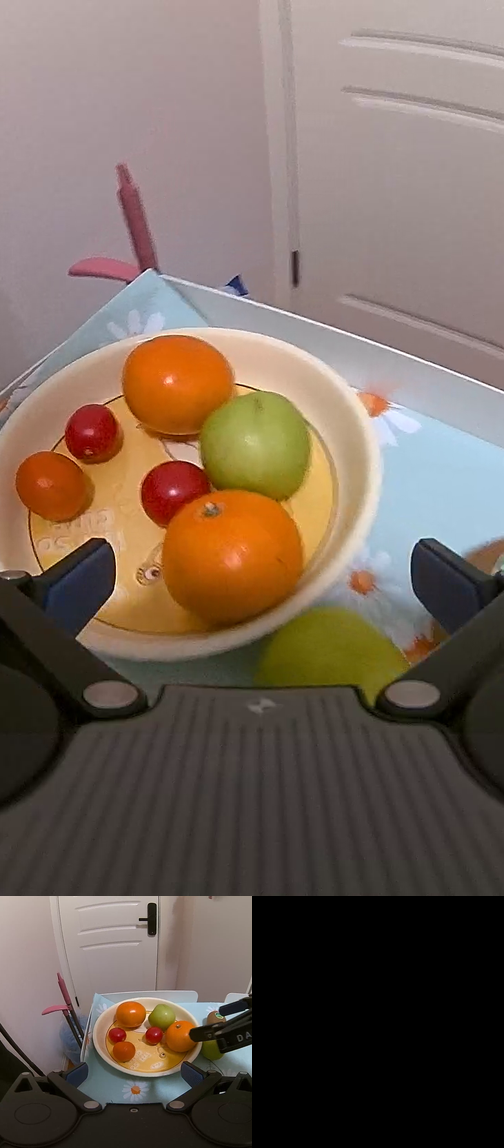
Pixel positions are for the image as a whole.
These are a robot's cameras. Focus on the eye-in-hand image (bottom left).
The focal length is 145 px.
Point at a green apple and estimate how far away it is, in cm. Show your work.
Pixel: (162, 1016)
Endpoints: (154, 1026), (170, 1007)
Size in pixels = sqrt((170 - 154)^2 + (1026 - 1007)^2) = 25 px
True size: about 4.8 cm
Depth = focal length * true size / size in pixels = 145 * 4.8 / 25 = 27.8 cm
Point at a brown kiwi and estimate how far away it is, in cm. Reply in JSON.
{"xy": [214, 1017], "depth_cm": 28.1}
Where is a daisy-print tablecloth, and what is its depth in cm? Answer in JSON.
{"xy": [155, 1090], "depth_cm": 20.9}
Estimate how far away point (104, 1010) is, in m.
0.316
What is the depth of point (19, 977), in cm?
52.5
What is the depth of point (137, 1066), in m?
0.234
